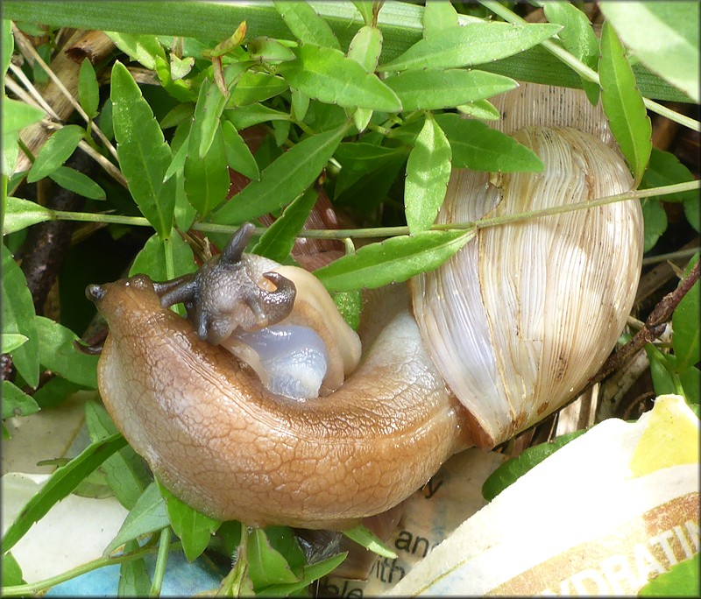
[request] Depth reading at the spiral shell at <533, 270>? Roughly is fine.
[reply] I'd say 16 centimeters.
[request] what's the real distance the spiral shell at <533, 270> to the green leaf at <470, 45>
Roughly is fine.
[reply] I'd say 3 centimeters.
[request] What does the green leaf at <470, 45> measure lengthwise? Roughly is fine.
[reply] I make the green leaf at <470, 45> about 2 centimeters.
